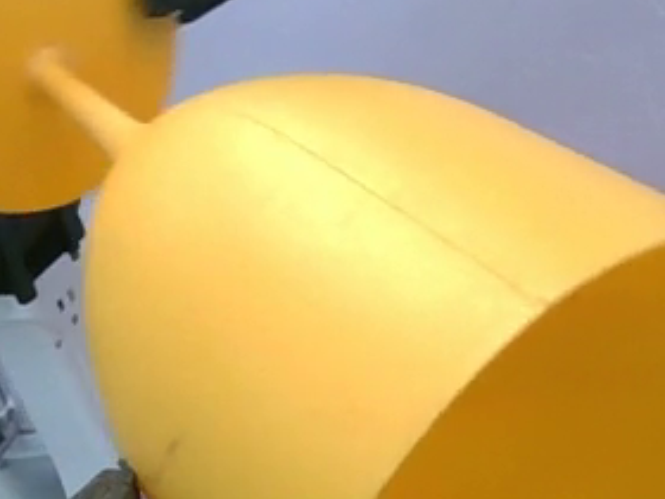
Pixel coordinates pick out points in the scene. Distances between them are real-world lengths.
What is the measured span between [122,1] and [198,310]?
0.402 ft

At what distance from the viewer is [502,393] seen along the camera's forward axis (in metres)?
0.177

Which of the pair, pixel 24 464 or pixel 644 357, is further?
pixel 24 464

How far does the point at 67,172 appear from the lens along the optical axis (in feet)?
0.787

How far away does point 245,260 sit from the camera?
5.32 inches

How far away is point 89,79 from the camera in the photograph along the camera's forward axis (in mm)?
238

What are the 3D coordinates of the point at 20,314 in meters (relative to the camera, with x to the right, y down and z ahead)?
(-0.176, 0.037, 0.564)

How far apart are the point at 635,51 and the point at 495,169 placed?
0.720 meters

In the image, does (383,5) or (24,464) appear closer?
(383,5)

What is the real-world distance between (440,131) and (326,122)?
17mm

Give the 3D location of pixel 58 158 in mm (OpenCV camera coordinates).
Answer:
(-64, -21, 238)

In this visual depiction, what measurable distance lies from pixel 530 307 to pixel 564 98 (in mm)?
749

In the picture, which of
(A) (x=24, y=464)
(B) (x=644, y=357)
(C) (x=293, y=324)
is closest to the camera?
(C) (x=293, y=324)

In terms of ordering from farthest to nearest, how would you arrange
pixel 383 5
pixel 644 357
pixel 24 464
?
1. pixel 24 464
2. pixel 383 5
3. pixel 644 357

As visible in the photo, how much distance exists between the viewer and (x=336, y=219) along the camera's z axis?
132mm

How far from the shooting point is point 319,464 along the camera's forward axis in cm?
11.4

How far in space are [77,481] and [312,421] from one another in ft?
1.833

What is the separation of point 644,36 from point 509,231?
73.1 centimetres

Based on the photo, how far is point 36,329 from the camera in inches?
22.32

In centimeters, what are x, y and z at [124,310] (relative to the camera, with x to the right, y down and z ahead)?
(-3.1, 0.9, 14.9)

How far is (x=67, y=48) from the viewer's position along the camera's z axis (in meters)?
0.233

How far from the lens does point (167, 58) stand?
9.94 inches
